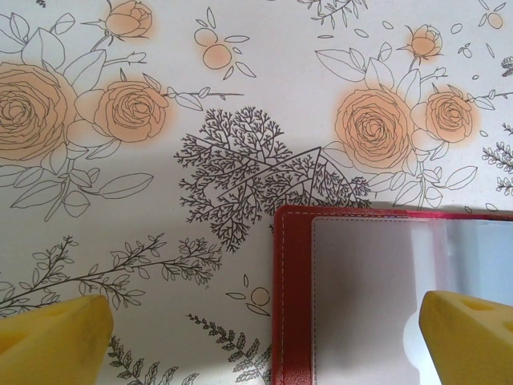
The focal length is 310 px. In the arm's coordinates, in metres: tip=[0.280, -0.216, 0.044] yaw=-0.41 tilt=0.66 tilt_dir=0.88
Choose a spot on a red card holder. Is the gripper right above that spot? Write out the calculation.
Red card holder: at (292, 330)
Where the gripper would land: (248, 293)
Offset right in the image ~ 0.016 m
Offset up in the image ~ -0.015 m
Image right, in the arm's axes = (cos(yaw), sin(yaw)) = (cos(-0.41), sin(-0.41)) = (0.917, -0.399)
Image up, in the arm's axes = (-sin(yaw), cos(yaw)) = (0.399, 0.917)
Move = offset right * image right + offset up * image up = 0.016 * (0.917, -0.399) + (-0.015) * (0.399, 0.917) = (0.009, -0.020) m
Goal = tip + move = (0.280, -0.216) + (0.009, -0.020) = (0.289, -0.236) m
Length of the move = sqrt(0.009**2 + (-0.020)**2) = 0.022 m
Lined up (within 0.02 m)? 0.022 >= 0.02, so no
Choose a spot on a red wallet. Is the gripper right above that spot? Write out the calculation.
Red wallet: at (431, 238)
Where the gripper would land: (248, 293)
Offset right in the image ~ 0.081 m
Offset up in the image ~ 0.020 m
Image right, in the arm's axes = (cos(yaw), sin(yaw)) = (cos(-0.41), sin(-0.41)) = (0.917, -0.399)
Image up, in the arm's axes = (-sin(yaw), cos(yaw)) = (0.399, 0.917)
Move = offset right * image right + offset up * image up = 0.081 * (0.917, -0.399) + 0.020 * (0.399, 0.917) = (0.082, -0.014) m
Goal = tip + move = (0.280, -0.216) + (0.082, -0.014) = (0.362, -0.230) m
Length of the move = sqrt(0.082**2 + (-0.014)**2) = 0.083 m
Lined up (within 0.02 m)? 0.083 >= 0.02, so no
